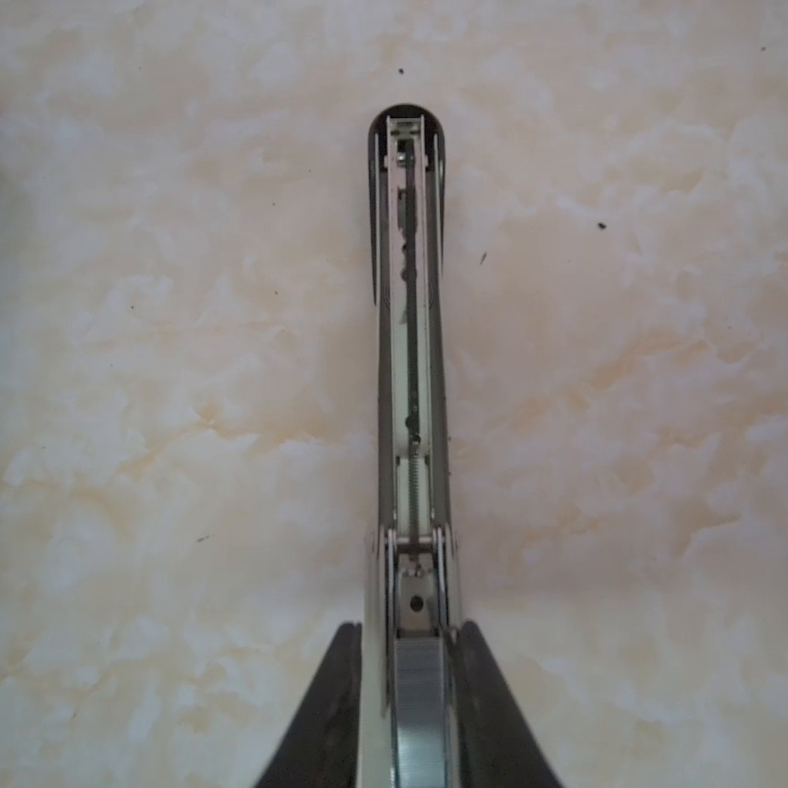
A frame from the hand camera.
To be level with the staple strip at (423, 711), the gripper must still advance 0.7 cm.
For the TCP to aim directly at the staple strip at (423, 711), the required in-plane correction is 0.6 cm to the right and 3.3 cm down.
